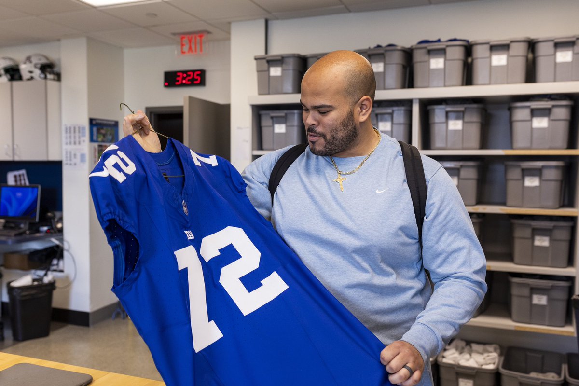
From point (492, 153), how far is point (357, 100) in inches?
73.1

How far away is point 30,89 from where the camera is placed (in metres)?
4.95

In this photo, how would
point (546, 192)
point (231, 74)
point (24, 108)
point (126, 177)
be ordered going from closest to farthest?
point (126, 177) → point (546, 192) → point (231, 74) → point (24, 108)

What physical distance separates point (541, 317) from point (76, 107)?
4340mm

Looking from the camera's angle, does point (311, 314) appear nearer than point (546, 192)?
Yes

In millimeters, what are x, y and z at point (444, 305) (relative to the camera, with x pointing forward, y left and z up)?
(1326, -408, -296)

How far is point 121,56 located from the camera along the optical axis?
531cm

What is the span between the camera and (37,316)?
460cm

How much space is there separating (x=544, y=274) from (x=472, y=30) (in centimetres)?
171

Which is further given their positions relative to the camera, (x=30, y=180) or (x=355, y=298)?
(x=30, y=180)

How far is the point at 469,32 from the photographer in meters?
3.51

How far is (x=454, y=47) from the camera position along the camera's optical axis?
10.1 ft

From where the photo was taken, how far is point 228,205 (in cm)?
150

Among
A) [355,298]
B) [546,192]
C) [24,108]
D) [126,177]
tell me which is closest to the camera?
[126,177]

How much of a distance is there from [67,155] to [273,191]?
3.98 meters

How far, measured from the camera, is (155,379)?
376 centimetres

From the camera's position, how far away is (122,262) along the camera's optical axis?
1.13m

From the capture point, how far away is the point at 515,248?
3.10 meters

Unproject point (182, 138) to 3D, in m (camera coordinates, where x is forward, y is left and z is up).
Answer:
(5.37, 1.15, 0.58)

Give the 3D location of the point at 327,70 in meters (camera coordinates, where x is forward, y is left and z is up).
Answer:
(1.46, -0.11, 0.36)

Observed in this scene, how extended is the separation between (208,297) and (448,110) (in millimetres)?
2289

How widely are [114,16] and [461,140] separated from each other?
2.89 meters

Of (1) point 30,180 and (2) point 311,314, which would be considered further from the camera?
(1) point 30,180
